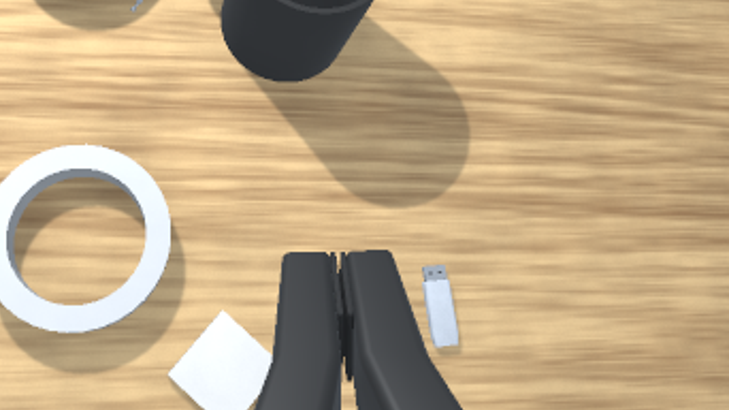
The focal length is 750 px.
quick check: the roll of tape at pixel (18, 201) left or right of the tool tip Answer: Left
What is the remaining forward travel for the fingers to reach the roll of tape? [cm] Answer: 23.8 centimetres
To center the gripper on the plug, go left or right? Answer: Right
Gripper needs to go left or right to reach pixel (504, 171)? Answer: Right
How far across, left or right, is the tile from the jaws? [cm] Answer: Left by 4.2 centimetres
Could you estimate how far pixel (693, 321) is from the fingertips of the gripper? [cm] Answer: 43.9 centimetres
